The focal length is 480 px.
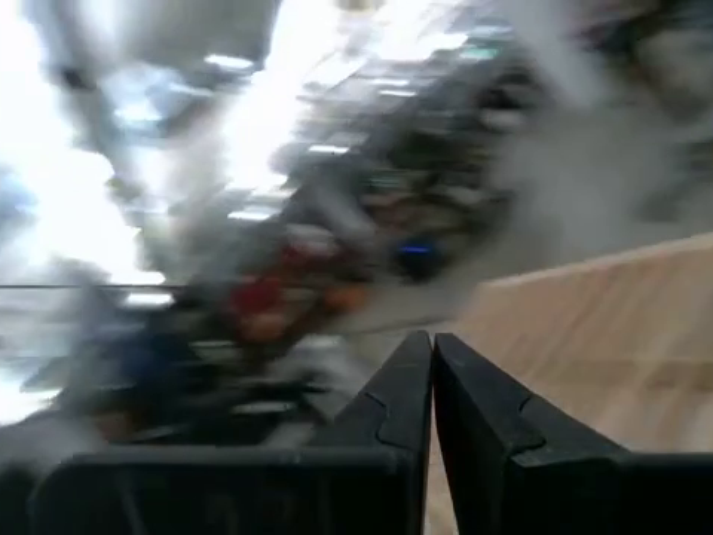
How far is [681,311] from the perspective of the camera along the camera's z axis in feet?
0.90

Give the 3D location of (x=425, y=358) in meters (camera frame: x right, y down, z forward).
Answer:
(0.013, 0.017, 0.087)

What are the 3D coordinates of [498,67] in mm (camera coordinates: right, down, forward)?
(1163, -1637, 3831)

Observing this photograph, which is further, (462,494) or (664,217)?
(664,217)

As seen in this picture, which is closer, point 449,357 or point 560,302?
point 449,357

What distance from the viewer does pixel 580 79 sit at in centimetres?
344.2

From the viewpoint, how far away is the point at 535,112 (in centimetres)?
388.0

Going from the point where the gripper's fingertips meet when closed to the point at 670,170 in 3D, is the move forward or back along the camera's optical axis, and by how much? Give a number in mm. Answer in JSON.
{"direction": "forward", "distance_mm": 2273}

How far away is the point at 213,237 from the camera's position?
12.947 ft

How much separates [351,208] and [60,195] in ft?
6.93

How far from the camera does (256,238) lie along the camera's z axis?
397.6 centimetres

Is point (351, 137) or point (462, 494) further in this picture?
point (351, 137)

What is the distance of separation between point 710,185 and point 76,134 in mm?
3844

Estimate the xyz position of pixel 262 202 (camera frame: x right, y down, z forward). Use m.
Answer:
(-0.760, -0.525, 3.936)

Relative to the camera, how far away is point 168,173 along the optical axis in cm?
381.6

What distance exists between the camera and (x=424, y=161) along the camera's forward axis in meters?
3.92

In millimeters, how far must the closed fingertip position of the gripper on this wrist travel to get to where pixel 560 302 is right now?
304

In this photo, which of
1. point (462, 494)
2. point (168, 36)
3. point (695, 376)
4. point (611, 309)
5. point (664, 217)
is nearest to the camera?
point (462, 494)

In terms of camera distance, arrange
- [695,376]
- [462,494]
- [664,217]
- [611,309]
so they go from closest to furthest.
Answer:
[462,494] → [695,376] → [611,309] → [664,217]

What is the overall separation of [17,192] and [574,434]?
417.1 cm

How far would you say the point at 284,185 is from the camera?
392.8cm

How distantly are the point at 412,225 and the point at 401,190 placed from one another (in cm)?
29.5

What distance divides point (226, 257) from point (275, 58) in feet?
5.31

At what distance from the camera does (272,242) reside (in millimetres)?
3984

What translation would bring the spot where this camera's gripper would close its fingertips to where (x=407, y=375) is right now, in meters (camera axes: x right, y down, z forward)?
(-0.009, -0.001, -0.029)

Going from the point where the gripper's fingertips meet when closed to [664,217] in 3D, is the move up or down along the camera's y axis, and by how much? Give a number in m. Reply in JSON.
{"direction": "up", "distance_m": 0.250}

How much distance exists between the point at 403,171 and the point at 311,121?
33.21 inches
